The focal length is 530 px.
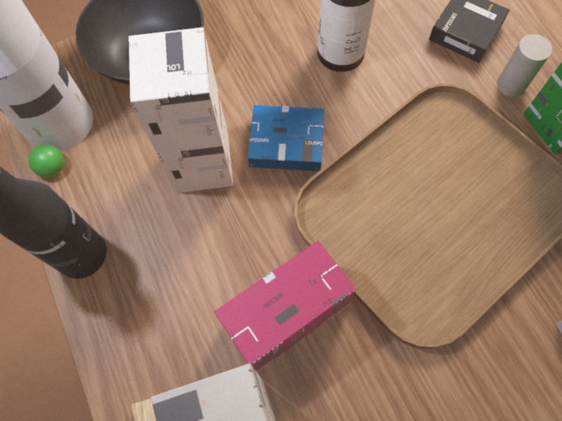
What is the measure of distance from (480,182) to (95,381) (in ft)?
1.621

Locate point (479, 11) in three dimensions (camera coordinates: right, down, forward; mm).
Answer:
(263, -264, 706)

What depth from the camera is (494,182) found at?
2.105 ft

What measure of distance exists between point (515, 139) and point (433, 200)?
0.447 feet

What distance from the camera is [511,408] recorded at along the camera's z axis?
551mm

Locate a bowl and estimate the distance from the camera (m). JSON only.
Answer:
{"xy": [124, 20], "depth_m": 0.727}

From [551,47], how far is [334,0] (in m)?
0.263

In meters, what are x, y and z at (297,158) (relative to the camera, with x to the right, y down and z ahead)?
(0.020, -0.062, 0.634)

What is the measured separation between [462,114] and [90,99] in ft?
1.585

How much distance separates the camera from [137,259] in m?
0.619

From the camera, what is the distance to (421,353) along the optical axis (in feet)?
1.879

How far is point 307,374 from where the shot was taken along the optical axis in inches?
22.34

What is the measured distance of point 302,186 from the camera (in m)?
0.649

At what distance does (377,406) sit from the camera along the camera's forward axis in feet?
1.818

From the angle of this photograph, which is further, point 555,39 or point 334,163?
point 555,39

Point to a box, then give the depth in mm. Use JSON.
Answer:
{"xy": [468, 27], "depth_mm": 697}

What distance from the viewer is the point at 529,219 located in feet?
2.043

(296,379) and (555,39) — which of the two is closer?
(296,379)

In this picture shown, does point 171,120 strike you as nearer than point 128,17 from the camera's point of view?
Yes
